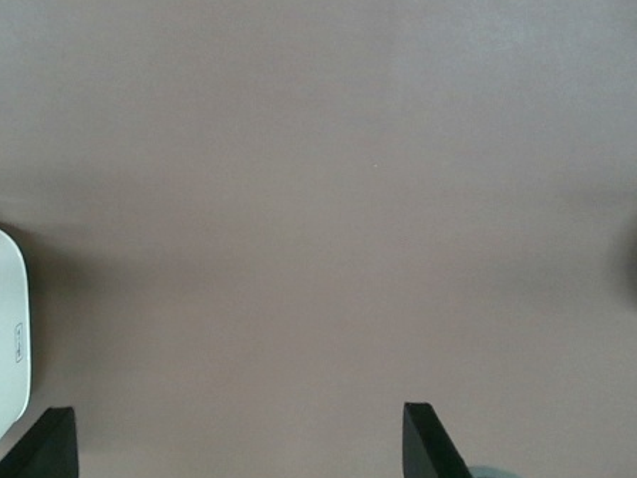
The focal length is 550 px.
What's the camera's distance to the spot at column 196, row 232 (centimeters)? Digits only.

56.2

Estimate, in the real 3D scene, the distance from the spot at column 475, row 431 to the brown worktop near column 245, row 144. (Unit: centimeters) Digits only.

41.5

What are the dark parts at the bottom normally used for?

Gripping and holding objects.

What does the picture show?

A mostly bare grey-brown surface with a white rounded object cut off at the left edge, two dark gripper fingertips at the bottom, and a bit of something pale green beside the right one.

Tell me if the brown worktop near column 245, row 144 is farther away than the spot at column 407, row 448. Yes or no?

Yes

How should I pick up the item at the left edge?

Move the camera left to see all of it first, then grip it gently by its sides.

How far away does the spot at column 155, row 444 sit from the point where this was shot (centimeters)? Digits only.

62.7

